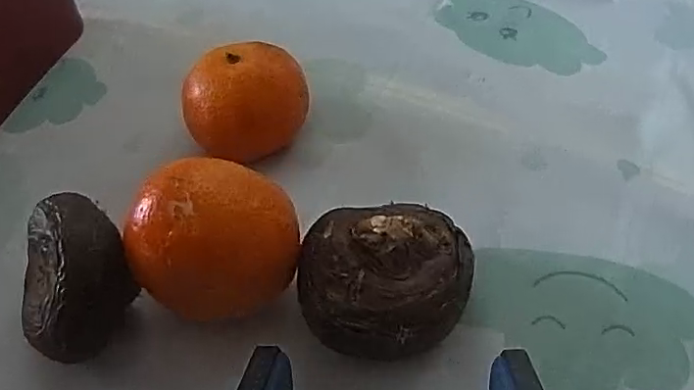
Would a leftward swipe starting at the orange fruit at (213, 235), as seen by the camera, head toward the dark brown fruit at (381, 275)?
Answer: no
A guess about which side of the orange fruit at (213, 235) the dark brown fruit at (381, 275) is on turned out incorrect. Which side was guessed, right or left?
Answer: left
